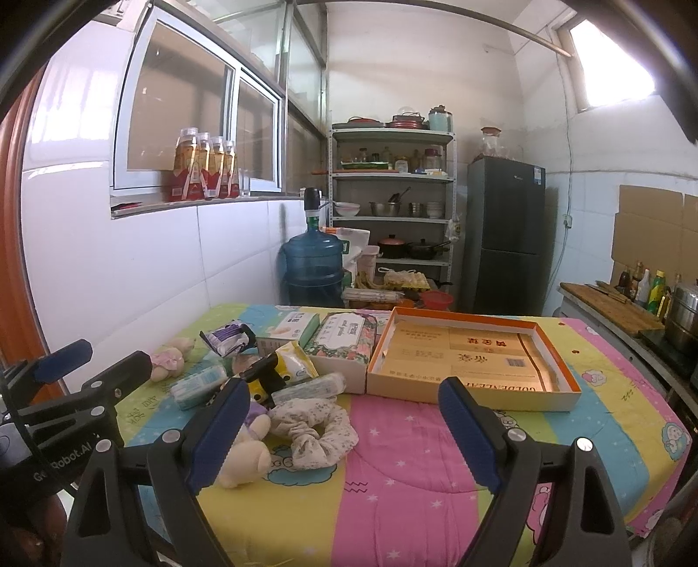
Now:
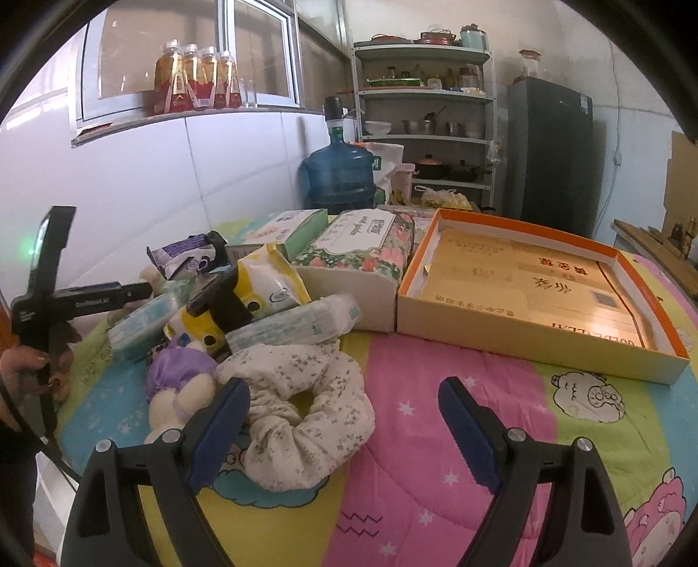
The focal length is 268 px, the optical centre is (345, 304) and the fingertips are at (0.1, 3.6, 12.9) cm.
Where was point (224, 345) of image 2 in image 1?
[267, 399]
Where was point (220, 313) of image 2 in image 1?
[265, 381]
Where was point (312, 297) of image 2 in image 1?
[319, 373]
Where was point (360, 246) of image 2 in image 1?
[345, 344]
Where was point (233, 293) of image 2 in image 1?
[274, 370]
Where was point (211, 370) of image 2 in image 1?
[266, 412]
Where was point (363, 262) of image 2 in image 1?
[348, 354]
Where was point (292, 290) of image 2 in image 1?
[307, 369]
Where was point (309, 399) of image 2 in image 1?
[321, 428]
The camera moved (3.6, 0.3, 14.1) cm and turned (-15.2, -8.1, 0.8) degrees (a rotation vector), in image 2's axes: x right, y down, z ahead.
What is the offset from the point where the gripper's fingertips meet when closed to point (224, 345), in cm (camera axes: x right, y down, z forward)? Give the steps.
Same point in image 1: (267, 399)
Lens distortion: small
Corrected for the turn = (267, 399) rotated by (15.2, 8.1, -0.8) degrees = (311, 323)
Shift in x = 311 - 224 = 87 px
Pixels from centre = 311 - 345 = -34 px
Depth = (focal length · move right - pixels from centre · move ahead) / shift = (268 · 3.6 - (-34) · 14.1) / 87 = (964.8 - (-479.4)) / 87 = 1444.2 / 87 = 16.6 cm
Right of the camera ≈ -8.1 cm
Down from the camera ≈ 2.8 cm
Offset = (right, down, depth) - fingertips = (-8.1, 2.8, 16.6) - (0.1, 3.6, 12.9) = (-8.2, -0.8, 3.7) cm
Between the fingers? no
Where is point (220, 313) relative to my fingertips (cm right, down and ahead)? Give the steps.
Same point in image 1: (265, 381)
Lens distortion: small
Corrected for the turn = (265, 381) rotated by (15.2, 8.1, -0.8) degrees = (308, 307)
Shift in x = 308 - 220 = 88 px
Pixels from centre = 308 - 345 = -37 px
Depth = (focal length · move right - pixels from centre · move ahead) / shift = (268 · 3.6 - (-37) · 14.1) / 88 = (964.8 - (-521.7)) / 88 = 1486.5 / 88 = 16.9 cm
Right of the camera ≈ -8.6 cm
Down from the camera ≈ 0.6 cm
Offset = (right, down, depth) - fingertips = (-8.6, 0.6, 16.9) - (0.1, 3.6, 12.9) = (-8.7, -3.0, 4.0) cm
Between the fingers? no
